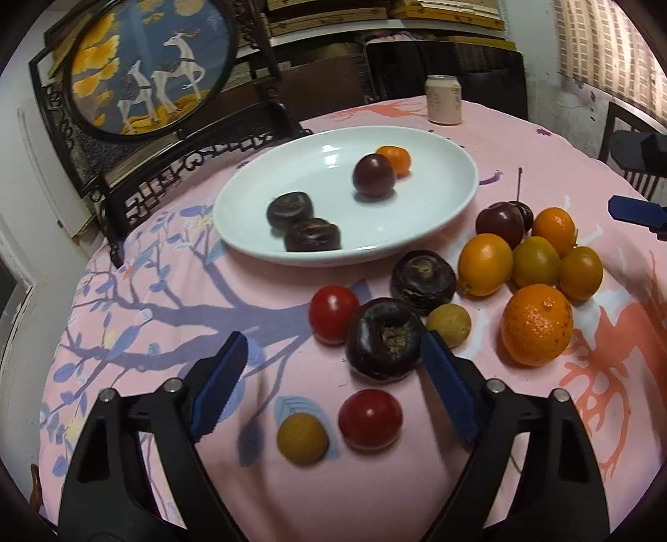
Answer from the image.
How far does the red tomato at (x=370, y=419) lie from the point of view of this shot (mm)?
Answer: 89 mm
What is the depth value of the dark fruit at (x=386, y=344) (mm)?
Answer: 112 mm
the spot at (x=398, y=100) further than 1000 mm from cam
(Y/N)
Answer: N
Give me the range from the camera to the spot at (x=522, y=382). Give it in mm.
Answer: 99 mm
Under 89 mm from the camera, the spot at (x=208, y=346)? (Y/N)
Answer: N
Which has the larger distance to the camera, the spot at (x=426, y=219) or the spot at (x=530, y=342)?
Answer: the spot at (x=426, y=219)
